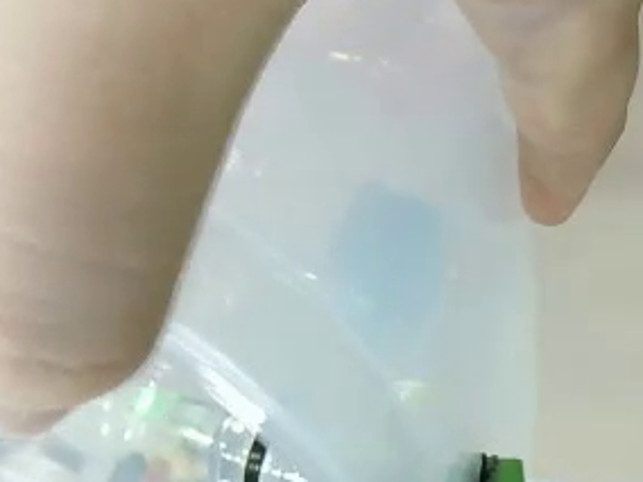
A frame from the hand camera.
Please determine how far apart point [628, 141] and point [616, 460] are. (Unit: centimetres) roughly 25.5 cm
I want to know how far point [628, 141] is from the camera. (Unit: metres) roughly 0.326 m
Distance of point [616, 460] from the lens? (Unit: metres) roughly 0.491 m
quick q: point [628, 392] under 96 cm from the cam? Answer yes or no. yes
